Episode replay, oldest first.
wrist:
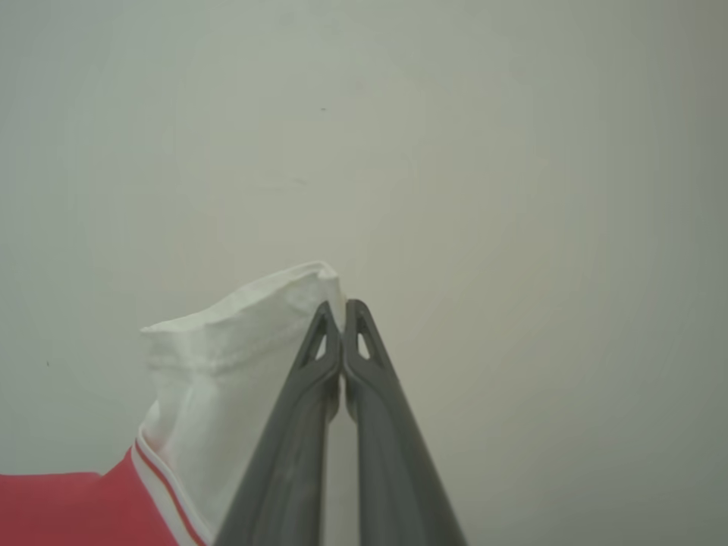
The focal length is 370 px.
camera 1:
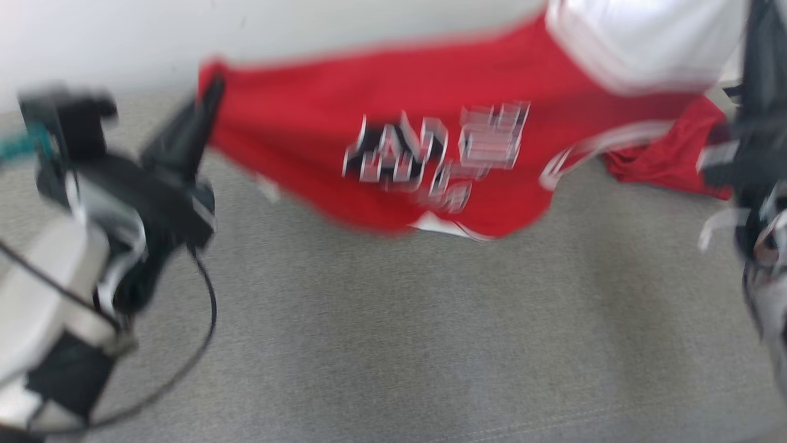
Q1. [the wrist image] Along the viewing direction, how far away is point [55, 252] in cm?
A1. 56.3

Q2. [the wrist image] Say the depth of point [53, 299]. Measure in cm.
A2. 55.8

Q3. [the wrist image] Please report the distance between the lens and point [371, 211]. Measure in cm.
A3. 54.2

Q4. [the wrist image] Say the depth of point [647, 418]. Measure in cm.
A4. 48.2

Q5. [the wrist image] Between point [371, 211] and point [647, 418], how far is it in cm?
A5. 46.9

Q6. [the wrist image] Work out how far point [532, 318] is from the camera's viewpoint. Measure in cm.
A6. 51.2

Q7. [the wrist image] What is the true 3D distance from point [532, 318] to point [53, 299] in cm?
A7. 71.7

